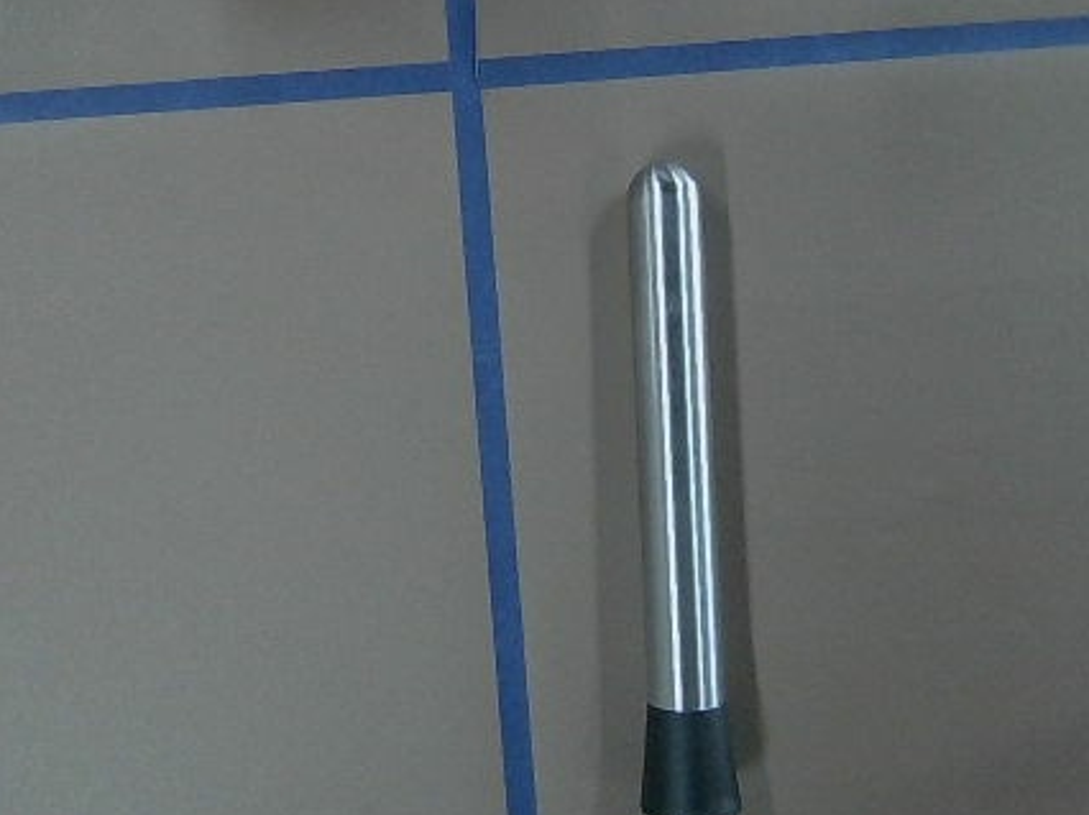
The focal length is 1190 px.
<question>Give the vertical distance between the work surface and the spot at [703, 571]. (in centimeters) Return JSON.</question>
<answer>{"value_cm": 1.6}</answer>
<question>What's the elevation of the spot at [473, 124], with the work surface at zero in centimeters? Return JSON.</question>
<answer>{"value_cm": 0.0}</answer>
